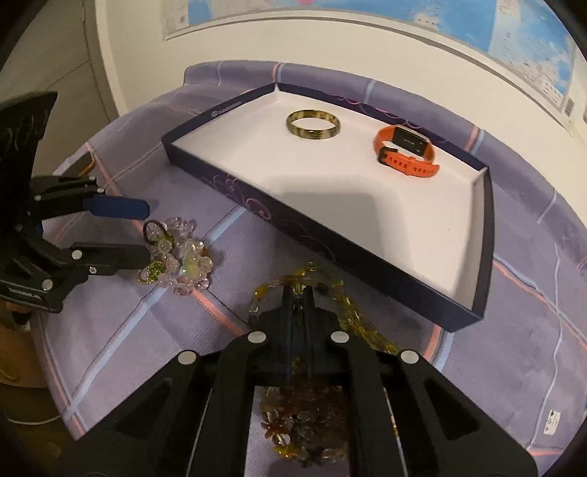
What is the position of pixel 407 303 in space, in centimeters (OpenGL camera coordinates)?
(6.6, -4.0, -11.8)

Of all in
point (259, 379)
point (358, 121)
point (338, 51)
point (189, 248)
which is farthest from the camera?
point (338, 51)

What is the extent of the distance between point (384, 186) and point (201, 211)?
6.01 inches

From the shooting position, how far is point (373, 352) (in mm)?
67

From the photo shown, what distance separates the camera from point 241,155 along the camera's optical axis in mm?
203

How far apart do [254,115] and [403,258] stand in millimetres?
241

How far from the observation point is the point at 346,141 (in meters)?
0.22

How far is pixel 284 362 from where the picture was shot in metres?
0.07

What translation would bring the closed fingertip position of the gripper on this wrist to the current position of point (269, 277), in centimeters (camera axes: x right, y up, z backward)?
(-1.7, 1.1, -0.4)

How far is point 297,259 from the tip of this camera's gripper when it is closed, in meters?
0.03

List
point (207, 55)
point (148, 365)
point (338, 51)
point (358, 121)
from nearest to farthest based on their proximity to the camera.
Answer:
point (148, 365) → point (358, 121) → point (338, 51) → point (207, 55)

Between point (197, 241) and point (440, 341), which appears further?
point (197, 241)

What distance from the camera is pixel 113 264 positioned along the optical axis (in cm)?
9.9

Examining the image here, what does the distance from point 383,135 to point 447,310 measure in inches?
7.53

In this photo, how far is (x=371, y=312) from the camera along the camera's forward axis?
0.12 metres

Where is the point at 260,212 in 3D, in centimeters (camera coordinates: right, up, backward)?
(-2.5, 1.6, -15.4)

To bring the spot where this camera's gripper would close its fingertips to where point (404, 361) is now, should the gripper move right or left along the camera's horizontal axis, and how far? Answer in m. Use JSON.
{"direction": "right", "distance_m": 0.035}

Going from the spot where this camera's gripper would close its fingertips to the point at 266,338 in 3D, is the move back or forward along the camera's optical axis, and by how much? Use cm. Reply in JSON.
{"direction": "back", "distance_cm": 5.4}

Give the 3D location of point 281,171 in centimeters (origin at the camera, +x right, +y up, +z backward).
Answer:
(-1.2, 5.6, -18.9)

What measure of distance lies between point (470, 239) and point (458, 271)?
0.127ft

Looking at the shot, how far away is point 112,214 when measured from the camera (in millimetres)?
137

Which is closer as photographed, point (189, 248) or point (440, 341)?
point (440, 341)

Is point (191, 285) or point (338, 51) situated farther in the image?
point (338, 51)

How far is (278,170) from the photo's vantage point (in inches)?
7.50

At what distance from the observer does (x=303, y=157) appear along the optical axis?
7.91 inches

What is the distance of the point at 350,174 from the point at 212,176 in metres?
0.12
